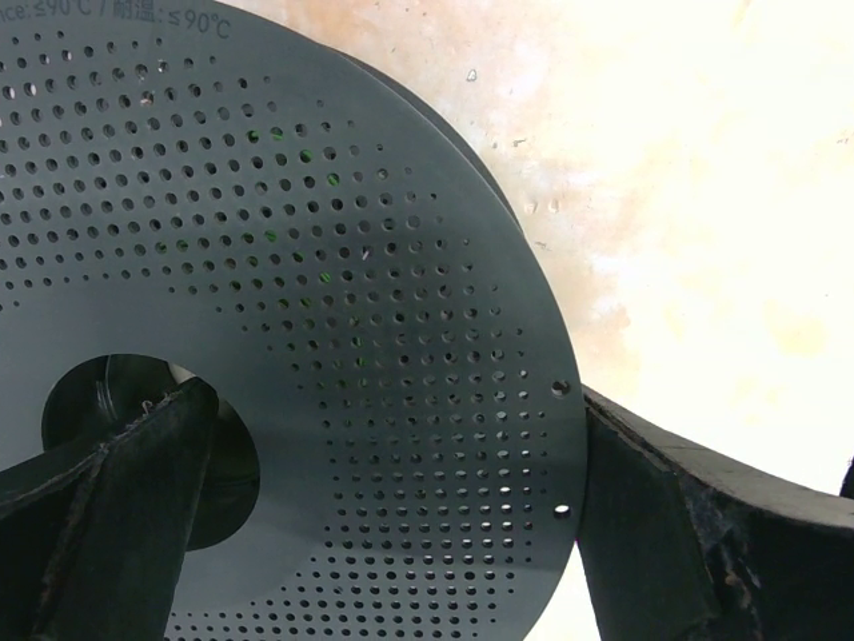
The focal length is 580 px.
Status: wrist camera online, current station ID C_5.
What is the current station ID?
The current station ID is C_5.
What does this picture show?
A dark grey round disc full of small holes, with a larger opening in its middle, is held between black gripper jaws above a pale, stained surface.
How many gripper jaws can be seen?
Two gripper jaws can be seen.
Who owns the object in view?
The photo can't tell me that.
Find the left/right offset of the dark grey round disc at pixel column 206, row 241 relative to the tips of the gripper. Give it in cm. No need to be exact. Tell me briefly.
Probably 3 cm left.
